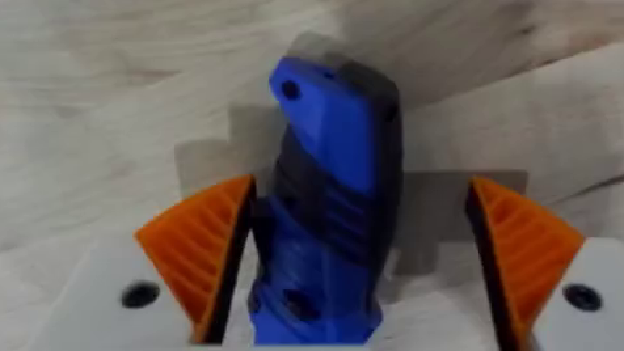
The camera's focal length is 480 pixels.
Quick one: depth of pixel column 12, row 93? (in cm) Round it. Its depth is about 19 cm.
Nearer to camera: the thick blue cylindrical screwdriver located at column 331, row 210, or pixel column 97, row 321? Pixel column 97, row 321 is the nearer one.
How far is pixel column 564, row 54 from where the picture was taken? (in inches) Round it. Roughly 7 in.
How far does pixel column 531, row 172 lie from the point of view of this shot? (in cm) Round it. It's about 19 cm away.
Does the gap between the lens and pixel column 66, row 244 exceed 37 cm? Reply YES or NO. NO
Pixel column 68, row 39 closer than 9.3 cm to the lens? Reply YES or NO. NO
